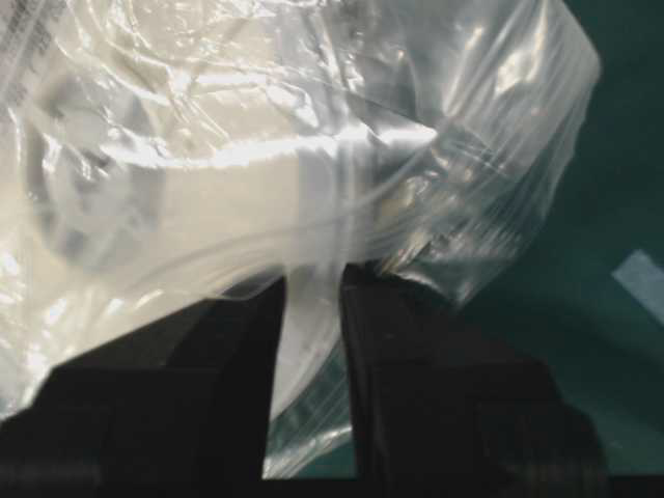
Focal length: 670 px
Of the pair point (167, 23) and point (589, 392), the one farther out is point (167, 23).
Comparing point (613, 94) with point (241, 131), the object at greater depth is point (241, 131).
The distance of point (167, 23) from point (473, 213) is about 96 mm.
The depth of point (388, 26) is 165 mm.
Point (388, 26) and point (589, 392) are 97 mm apart.
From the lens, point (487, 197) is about 164 mm away.
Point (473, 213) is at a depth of 165 mm.
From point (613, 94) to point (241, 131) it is 91 mm.
